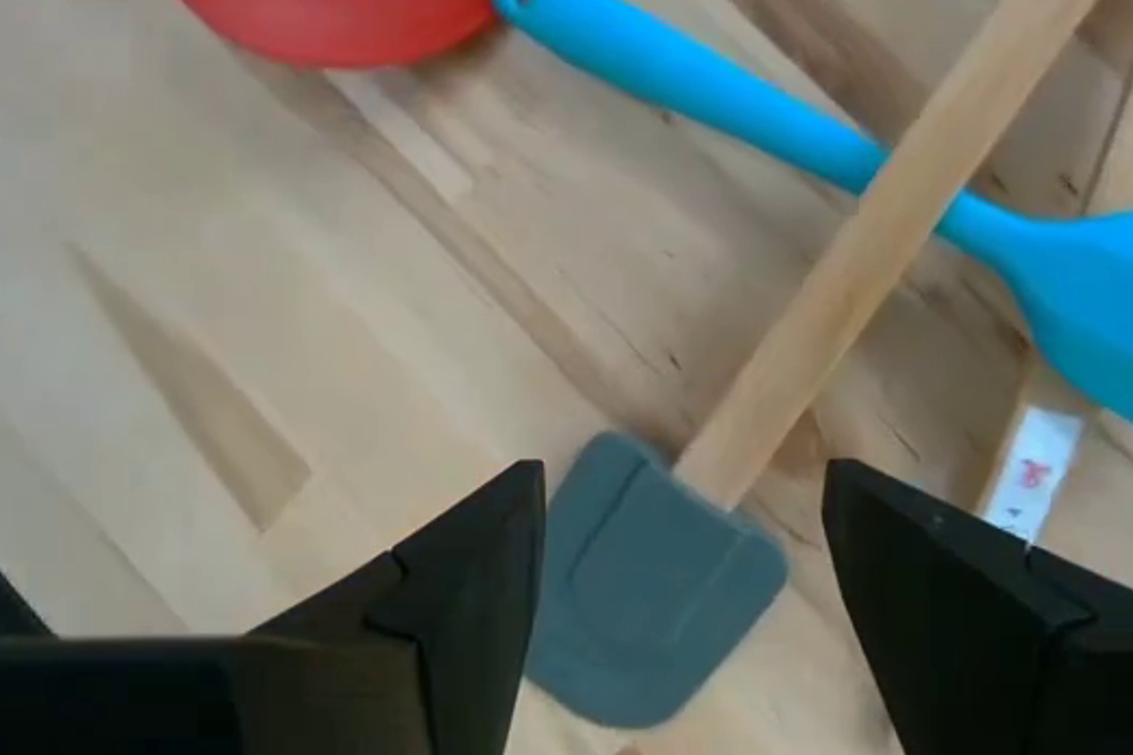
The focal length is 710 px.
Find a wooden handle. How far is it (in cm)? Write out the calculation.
Location: (797, 364)
Edge pixels: (861, 201), (923, 245)
Size in pixels = √((923 - 861)² + (245 - 201)²) = 76 px
True size ≈ 1.6 cm
Distance = focal length · true size / size in pixels = 710 · 1.6 / 76 = 14.9 cm
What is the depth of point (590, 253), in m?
0.190
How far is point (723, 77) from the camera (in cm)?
15.9
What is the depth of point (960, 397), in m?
0.172
